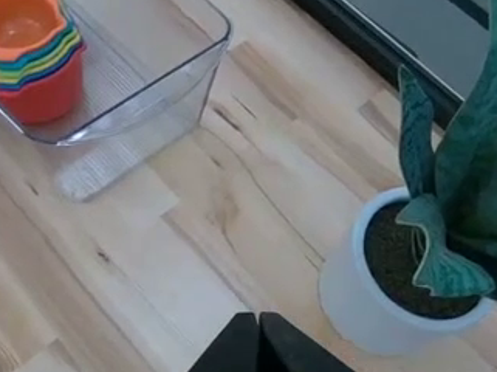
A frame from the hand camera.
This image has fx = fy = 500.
Is moving up or moving down in the wrist cam view what aims the gripper at the orange cup at [17, 22]?

I'd say up.

Forward distance along the approach axis, fingertips to the orange cup at [17, 22] in millimeters? A rough figure will do.

I'd say 293 millimetres.

For the next grasp on the orange cup at [17, 22], shift left or shift right?

My answer: left.

